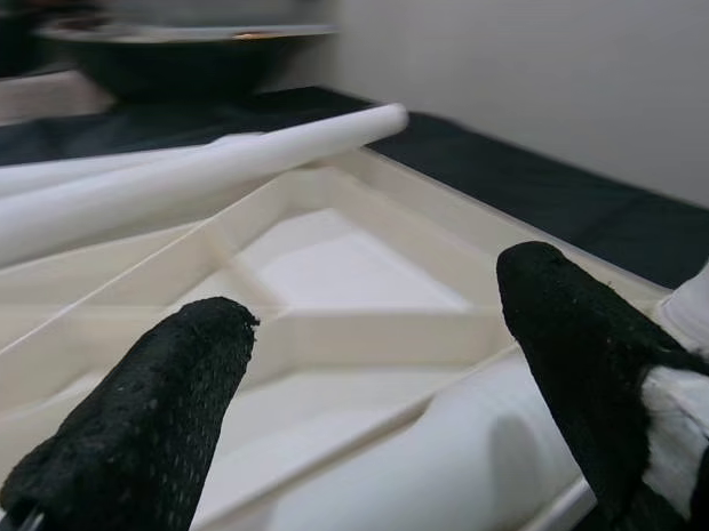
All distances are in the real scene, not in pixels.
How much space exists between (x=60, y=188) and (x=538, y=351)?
0.912ft

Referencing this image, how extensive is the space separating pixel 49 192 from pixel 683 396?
0.302 meters

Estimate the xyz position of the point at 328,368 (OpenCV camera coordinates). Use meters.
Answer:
(-0.011, 0.046, 0.209)

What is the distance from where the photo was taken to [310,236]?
12.03 inches

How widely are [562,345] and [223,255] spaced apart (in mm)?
220

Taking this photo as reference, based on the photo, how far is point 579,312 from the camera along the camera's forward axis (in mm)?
73

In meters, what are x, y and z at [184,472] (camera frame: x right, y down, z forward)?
(-0.025, 0.030, 0.068)

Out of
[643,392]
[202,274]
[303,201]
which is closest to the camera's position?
[643,392]

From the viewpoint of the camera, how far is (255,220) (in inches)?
12.07

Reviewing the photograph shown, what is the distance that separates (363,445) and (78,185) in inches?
9.05

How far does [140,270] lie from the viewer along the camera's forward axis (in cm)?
22.5

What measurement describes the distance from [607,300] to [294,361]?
0.506 ft

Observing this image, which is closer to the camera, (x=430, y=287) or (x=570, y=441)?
(x=570, y=441)

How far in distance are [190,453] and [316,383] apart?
133 millimetres

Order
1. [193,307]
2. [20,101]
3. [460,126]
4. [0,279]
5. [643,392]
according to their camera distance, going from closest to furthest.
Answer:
[643,392]
[193,307]
[0,279]
[460,126]
[20,101]

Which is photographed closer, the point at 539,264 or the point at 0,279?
the point at 539,264

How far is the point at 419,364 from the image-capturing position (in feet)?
0.692

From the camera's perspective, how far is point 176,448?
0.066 metres

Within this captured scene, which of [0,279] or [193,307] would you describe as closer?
[193,307]

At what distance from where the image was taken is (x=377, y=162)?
14.15 inches

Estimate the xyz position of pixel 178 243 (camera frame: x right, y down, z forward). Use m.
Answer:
(-0.092, -0.011, 0.246)

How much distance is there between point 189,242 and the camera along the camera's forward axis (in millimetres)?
251

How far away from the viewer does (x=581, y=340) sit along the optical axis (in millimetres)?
72
